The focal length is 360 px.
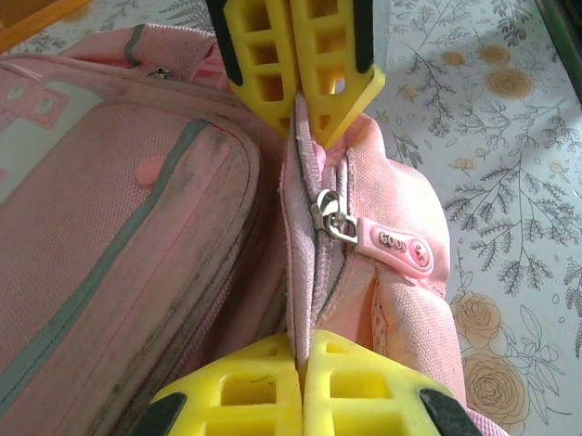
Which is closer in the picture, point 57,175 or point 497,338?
point 57,175

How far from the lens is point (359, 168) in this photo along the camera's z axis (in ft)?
0.39

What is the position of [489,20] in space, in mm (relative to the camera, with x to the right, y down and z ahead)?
(205, -204, 367)

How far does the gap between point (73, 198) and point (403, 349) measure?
0.489ft

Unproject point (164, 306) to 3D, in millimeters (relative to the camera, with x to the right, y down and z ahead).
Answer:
(-41, 29, 118)

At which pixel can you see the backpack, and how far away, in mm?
[136,228], 140 mm

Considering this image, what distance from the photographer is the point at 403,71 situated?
13.33 inches

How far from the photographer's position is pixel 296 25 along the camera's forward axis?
11.4cm

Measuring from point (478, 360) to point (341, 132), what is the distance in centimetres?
16.4

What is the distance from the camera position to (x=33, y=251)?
0.15 m

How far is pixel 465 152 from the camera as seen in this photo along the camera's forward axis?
0.28 metres

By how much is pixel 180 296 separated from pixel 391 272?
67 millimetres

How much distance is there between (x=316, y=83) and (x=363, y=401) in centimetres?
9.9

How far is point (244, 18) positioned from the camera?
11.9cm

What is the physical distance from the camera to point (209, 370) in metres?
0.07

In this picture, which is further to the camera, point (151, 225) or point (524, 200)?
point (524, 200)

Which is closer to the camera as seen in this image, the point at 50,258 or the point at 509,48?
the point at 50,258

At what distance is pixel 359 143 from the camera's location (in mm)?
129
